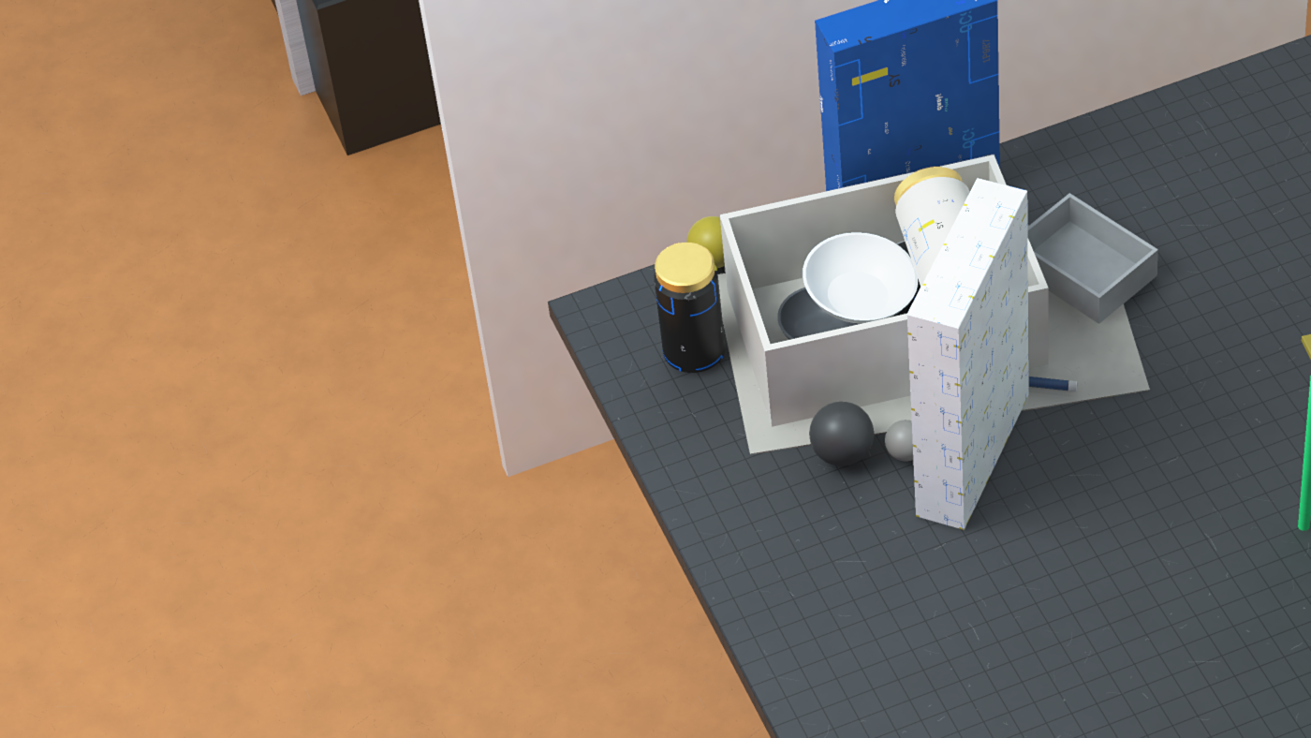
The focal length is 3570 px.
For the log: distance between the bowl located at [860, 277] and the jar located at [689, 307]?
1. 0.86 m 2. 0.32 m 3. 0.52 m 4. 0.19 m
4.
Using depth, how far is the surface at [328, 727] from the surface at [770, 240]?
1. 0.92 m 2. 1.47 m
1.
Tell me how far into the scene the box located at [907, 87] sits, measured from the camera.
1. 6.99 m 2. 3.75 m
2.
